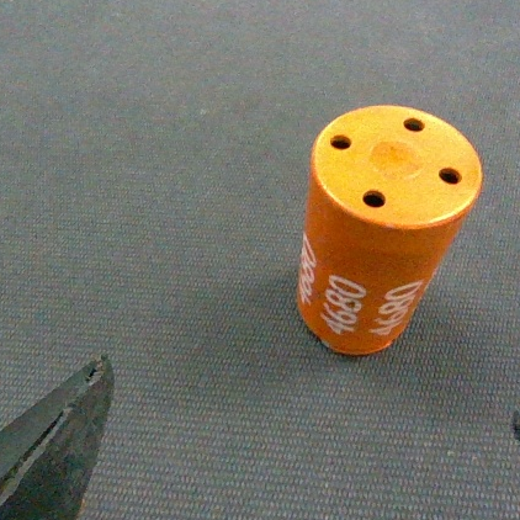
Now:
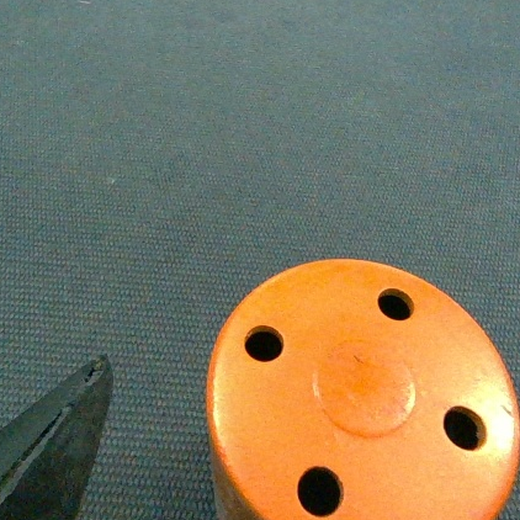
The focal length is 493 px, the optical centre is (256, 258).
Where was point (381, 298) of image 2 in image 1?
[405, 122]
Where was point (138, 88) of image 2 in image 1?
[215, 44]
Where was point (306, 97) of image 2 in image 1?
[349, 46]
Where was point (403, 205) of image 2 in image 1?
hidden
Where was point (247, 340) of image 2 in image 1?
[329, 147]
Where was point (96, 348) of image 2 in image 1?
[207, 219]
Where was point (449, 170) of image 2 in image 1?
[466, 96]
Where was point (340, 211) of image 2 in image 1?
hidden
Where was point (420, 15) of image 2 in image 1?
out of view
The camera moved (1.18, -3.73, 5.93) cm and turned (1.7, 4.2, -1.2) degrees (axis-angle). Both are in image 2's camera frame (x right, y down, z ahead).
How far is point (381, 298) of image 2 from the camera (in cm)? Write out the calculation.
Match in image 1: (405, 122)
Lens distortion: small
Without the rotation = (405, 122) rotated by (-1.7, -4.2, 1.2) degrees = (368, 143)
Parallax in y = 143 - 298 = -155 px
Pixels from centre = 143 - 258 = -115 px
Depth = (focal length * move down - pixels from centre * move ahead) / parallax = (493 * (-3.73) - (-115) * 5.93) / (-155) = (-1838.89 - (-681.95)) / (-155) = -1156.94 / (-155) = 7.5 cm
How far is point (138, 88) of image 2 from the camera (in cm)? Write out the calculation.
Match in image 1: (215, 44)
Lens distortion: small
Without the rotation = (215, 44) rotated by (-1.7, -4.2, 1.2) degrees = (183, 58)
Parallax in x = 183 - 138 = 45 px
Pixels from centre = 183 - 256 = -73 px
Depth = (focal length * move right - pixels from centre * move ahead) / parallax = (493 * 1.18 - (-73) * 5.93) / 45 = (581.74 - (-432.89)) / 45 = 1014.63 / 45 = 22.5 cm
